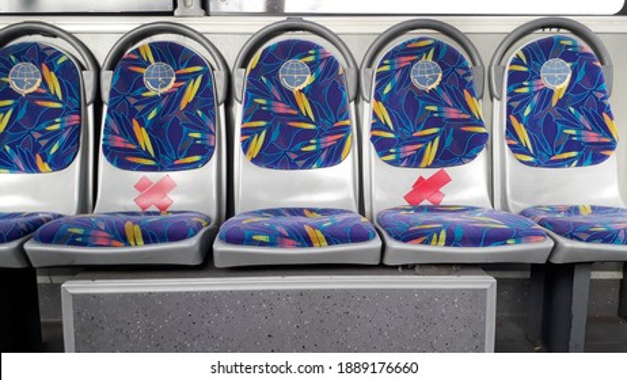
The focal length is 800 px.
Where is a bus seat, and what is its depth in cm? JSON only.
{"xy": [295, 155], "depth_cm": 231.8}
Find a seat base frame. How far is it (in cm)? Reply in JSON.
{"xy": [124, 254], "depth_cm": 189.0}
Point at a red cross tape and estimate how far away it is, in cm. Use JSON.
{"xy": [428, 189], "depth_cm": 233.2}
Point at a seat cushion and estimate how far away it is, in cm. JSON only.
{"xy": [122, 228], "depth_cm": 190.9}
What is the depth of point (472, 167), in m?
2.339
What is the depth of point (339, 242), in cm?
189.9
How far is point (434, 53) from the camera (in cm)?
241.0
